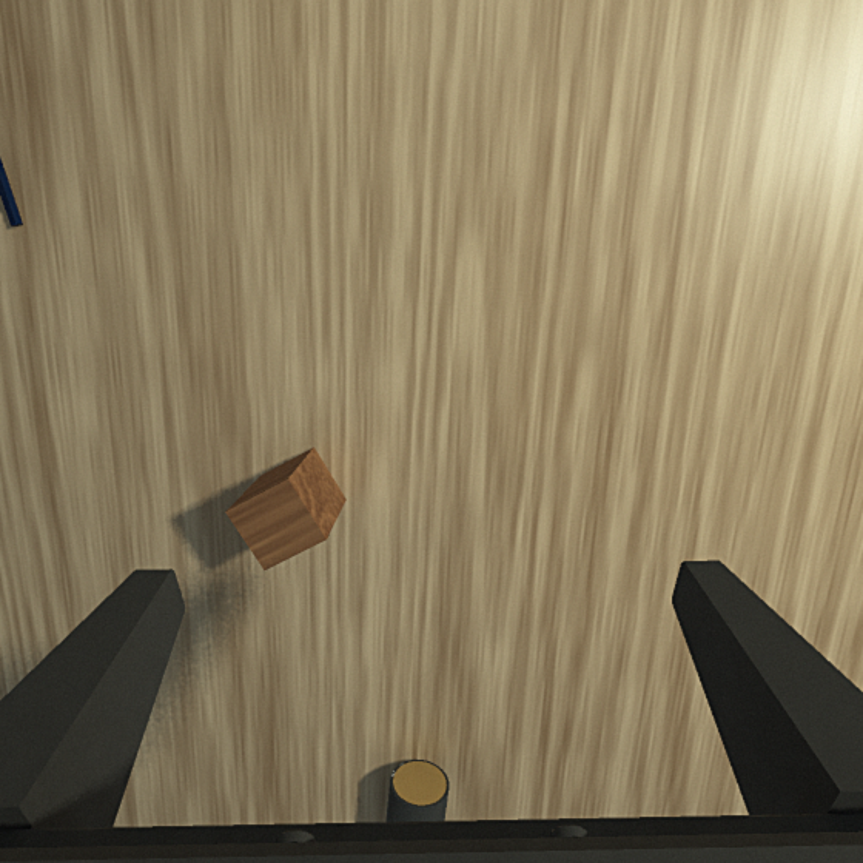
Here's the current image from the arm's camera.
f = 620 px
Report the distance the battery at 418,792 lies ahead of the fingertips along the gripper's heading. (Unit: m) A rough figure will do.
0.09 meters
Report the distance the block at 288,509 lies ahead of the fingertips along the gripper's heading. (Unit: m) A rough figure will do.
0.12 meters
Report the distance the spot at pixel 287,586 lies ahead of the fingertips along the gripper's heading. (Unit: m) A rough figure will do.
0.14 meters
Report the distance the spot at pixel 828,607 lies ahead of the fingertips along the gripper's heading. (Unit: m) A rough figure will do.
0.13 meters
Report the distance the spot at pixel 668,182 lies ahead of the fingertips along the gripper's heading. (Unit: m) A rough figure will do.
0.19 meters
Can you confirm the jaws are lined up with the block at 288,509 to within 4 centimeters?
no
